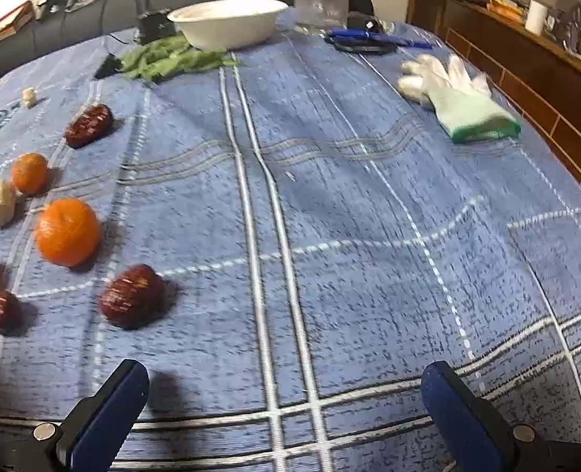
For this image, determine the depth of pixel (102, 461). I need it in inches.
2.3 inches
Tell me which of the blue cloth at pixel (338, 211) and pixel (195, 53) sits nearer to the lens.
the blue cloth at pixel (338, 211)
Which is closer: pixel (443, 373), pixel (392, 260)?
pixel (443, 373)
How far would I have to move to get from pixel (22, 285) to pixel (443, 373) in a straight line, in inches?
7.9 inches
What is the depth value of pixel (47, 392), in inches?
3.8 inches
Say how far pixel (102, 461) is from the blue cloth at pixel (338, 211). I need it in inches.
5.8 inches
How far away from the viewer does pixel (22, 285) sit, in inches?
5.2 inches
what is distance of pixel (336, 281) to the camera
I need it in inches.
5.4 inches
